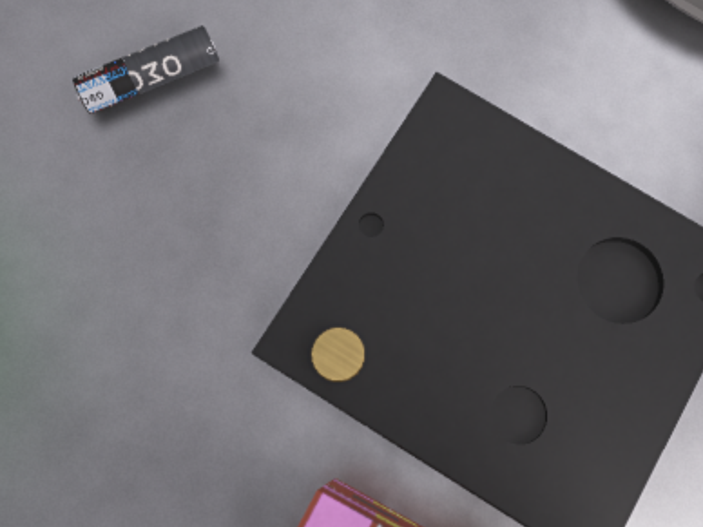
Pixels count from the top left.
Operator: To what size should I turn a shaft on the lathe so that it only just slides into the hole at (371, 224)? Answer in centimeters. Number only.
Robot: 1
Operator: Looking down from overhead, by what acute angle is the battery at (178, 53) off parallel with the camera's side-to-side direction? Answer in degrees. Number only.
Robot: 25
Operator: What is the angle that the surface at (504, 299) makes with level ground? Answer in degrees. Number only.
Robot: 0
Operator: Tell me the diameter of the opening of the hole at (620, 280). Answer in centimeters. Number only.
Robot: 3
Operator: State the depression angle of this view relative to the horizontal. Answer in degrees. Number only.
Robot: 78
